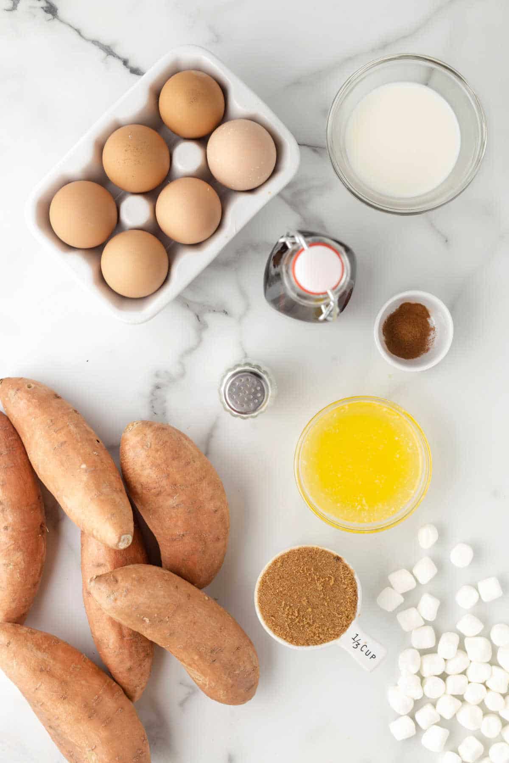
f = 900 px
Q: Hey, how wide's the clear glass bowl at <441, 86>?
1. 10.4 cm
2. 5.4 cm
3. 1.5 cm
4. 2.8 cm
A: 1.
Q: Grasp planning: width of the glass bowl of melted butter at <362, 464>?
1. 1.8 cm
2. 8.9 cm
3. 5.2 cm
4. 3.1 cm
A: 2.
Q: Quick one: depth of the glass bowl of melted butter at <362, 464>?
1. 27.6 cm
2. 59.4 cm
A: 2.
Q: Could you tell me how long the white ceramic egg carton is in the real world?
1. 26.9 cm
2. 15.9 cm
A: 2.
Q: What gripper opening do I need for the glass bowl of milk at <406, 133>?
1. 4.8 cm
2. 21.7 cm
3. 10.2 cm
4. 2.3 cm
A: 3.
Q: Determine the length of the white measuring cup.
1. 38.5 cm
2. 9.8 cm
3. 5.0 cm
4. 19.4 cm
A: 2.
Q: I'm about to grab the white ceramic egg carton. How wide is it?
1. 11.0 cm
2. 16.9 cm
3. 7.2 cm
A: 1.
Q: What's the camera's distance to the white measuring cup?
1. 12.6 cm
2. 58.9 cm
3. 27.3 cm
4. 127.3 cm
A: 2.
